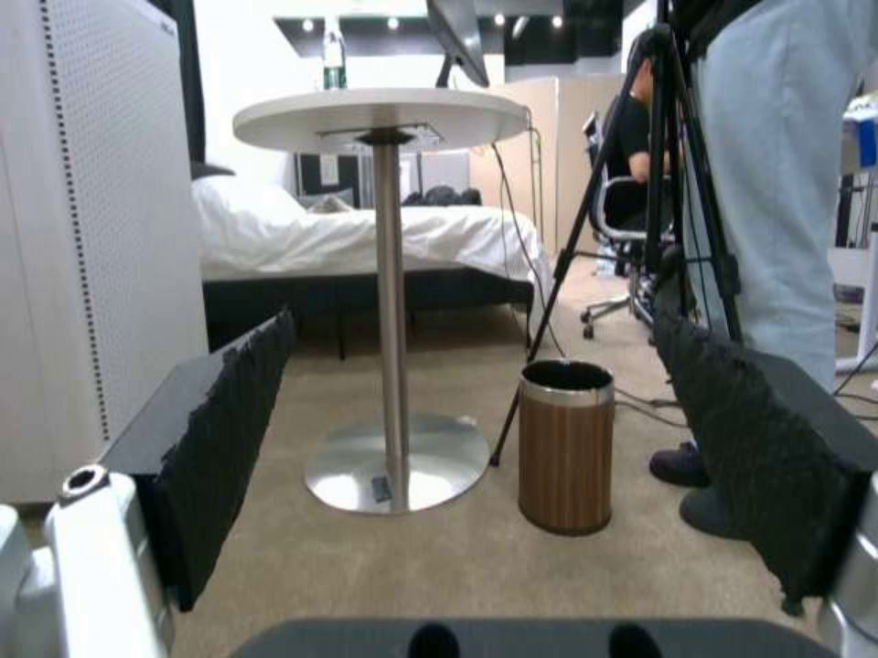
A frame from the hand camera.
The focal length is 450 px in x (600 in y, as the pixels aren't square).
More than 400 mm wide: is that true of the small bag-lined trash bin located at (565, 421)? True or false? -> False.
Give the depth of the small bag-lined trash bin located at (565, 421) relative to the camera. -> Looks like 0.910 m.
